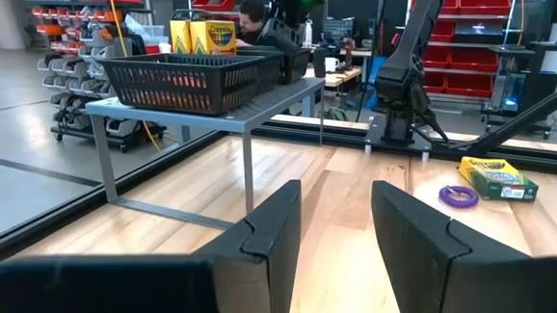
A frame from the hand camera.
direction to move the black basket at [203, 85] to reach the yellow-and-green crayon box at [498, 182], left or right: right
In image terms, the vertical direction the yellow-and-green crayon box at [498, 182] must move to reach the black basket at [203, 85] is up.
